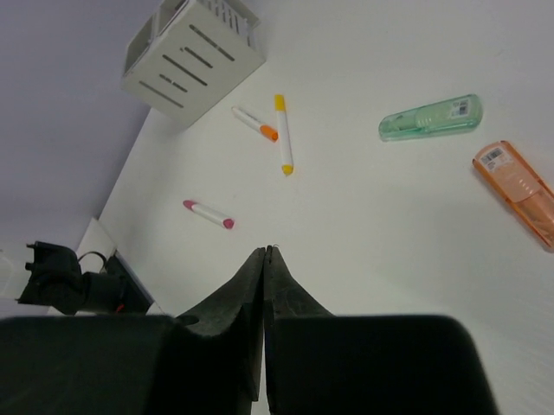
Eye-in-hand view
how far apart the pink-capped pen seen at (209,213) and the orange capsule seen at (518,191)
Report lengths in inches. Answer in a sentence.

I get 13.8 inches.

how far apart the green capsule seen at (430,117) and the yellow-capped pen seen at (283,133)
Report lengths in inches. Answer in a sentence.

I get 7.0 inches.

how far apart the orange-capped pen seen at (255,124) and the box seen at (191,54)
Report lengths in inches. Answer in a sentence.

I get 5.7 inches.

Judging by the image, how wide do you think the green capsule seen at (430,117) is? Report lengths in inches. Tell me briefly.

Close to 1.1 inches.

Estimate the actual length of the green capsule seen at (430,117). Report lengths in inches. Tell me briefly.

Approximately 3.4 inches.

